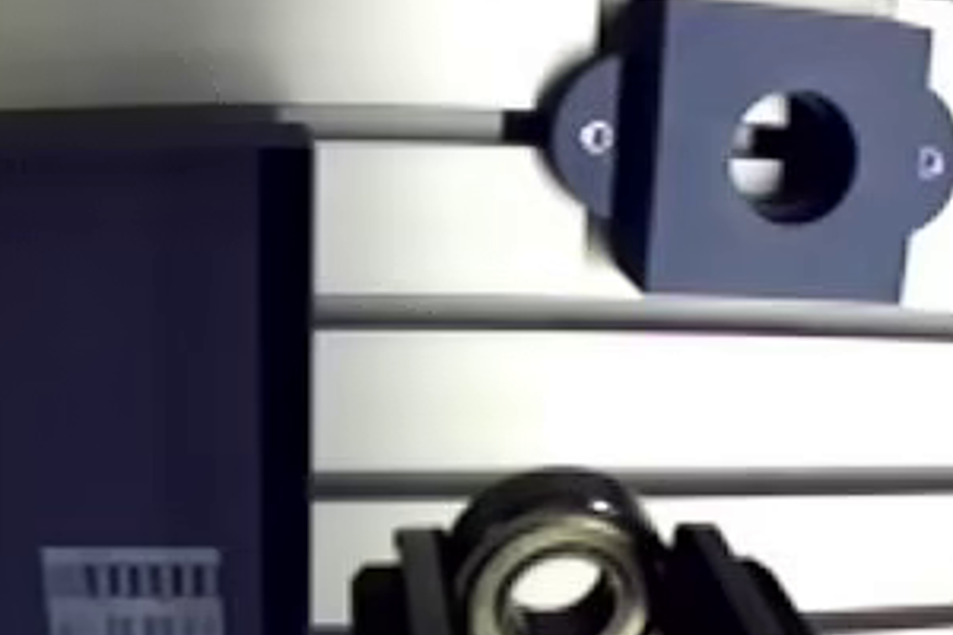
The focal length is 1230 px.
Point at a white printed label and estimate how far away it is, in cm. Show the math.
Position in the image: (128, 595)
Edges: (46, 604), (220, 604)
Span in pixels = 220 - 46 = 174 px
Real span ≈ 5.1 cm
Depth = focal length * real span / span in pixels = 1230 * 5.1 / 174 = 36.1 cm
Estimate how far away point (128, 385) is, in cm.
31.8
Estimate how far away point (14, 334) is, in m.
0.310
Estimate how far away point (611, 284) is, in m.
0.319
